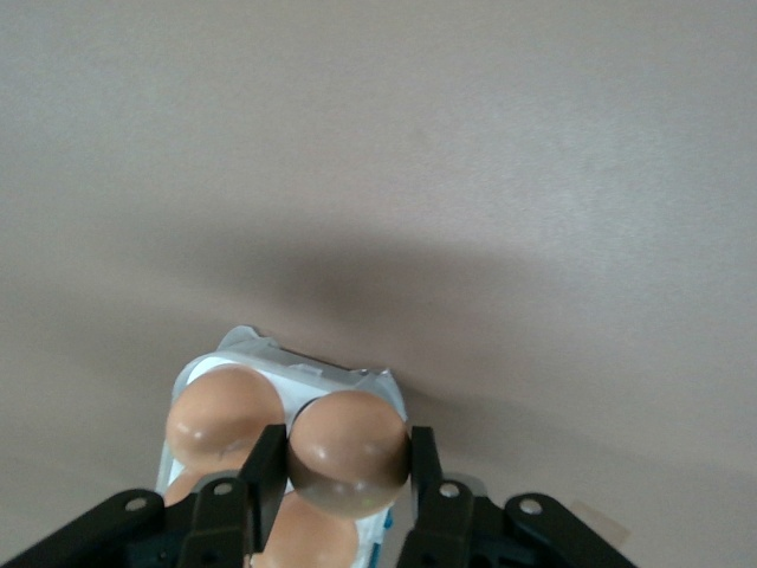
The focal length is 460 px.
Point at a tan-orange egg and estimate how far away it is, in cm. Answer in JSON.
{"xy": [348, 456], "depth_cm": 13.7}
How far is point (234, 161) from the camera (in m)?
0.221
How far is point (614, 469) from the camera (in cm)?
20.9
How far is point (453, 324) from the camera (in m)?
0.213
